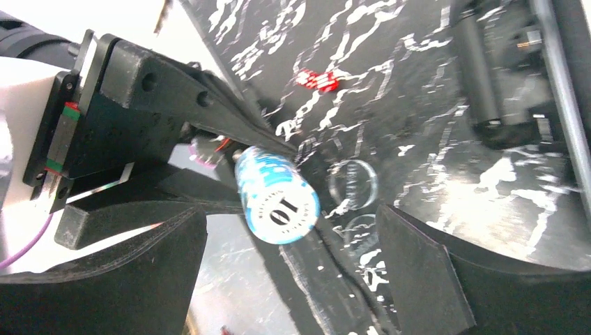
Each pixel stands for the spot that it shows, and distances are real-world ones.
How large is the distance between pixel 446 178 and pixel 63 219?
0.290m

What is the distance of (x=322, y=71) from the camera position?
1.223 ft

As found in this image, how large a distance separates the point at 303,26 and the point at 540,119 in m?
0.284

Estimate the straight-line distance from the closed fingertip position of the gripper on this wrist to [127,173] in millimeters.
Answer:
97

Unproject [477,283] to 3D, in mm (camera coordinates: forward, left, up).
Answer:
(67, -41, -25)

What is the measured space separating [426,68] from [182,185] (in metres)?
0.248

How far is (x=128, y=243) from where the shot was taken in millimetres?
94

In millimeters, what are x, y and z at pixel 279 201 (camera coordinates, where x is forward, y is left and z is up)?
(160, 9, -16)

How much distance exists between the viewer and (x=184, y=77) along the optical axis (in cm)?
13.5

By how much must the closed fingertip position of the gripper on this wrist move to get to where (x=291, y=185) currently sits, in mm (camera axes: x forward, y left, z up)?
(9, 0, 11)

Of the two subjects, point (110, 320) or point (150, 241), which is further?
point (150, 241)

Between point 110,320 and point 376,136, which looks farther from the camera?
point 376,136

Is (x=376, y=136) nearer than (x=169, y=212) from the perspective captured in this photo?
No

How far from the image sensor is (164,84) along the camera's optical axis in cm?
12.8

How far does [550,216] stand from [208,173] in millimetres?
486

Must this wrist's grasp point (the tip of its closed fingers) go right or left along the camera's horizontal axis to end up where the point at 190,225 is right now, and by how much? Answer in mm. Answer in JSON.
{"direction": "left", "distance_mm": 42}

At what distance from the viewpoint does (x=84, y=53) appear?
0.117 meters

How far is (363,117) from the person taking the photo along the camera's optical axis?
34.0cm

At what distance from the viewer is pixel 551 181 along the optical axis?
0.235 m

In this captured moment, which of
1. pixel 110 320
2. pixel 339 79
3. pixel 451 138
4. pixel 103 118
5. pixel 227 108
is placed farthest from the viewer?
pixel 339 79

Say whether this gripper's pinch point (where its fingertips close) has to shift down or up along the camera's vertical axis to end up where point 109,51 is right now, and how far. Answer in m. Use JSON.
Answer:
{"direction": "up", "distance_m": 0.064}

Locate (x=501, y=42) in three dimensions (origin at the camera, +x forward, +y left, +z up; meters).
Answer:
(0.250, -0.172, 0.107)

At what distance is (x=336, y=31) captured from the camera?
0.356 m

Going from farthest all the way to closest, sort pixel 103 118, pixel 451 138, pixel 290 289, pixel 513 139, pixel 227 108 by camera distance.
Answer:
pixel 290 289, pixel 451 138, pixel 513 139, pixel 227 108, pixel 103 118

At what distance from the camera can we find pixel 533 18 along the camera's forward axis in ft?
0.641

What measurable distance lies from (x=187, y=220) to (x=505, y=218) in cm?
26.2
